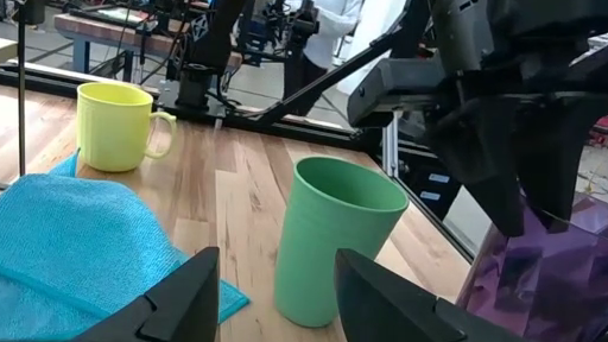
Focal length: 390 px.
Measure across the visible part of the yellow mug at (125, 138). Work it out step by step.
Actual span: about 11.1 cm
Endpoints: (125, 83), (125, 171)
Span in pixels = 171 - 83 = 88 px
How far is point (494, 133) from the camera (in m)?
0.20
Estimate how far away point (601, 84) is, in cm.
19.7
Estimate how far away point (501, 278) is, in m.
0.24
